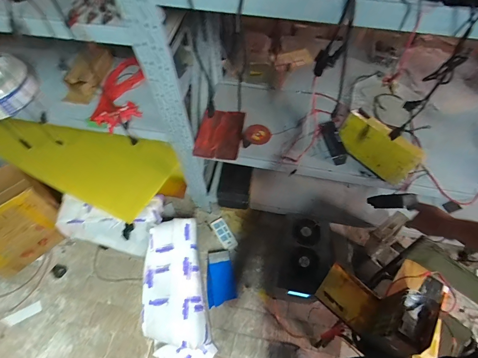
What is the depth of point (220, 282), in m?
1.365
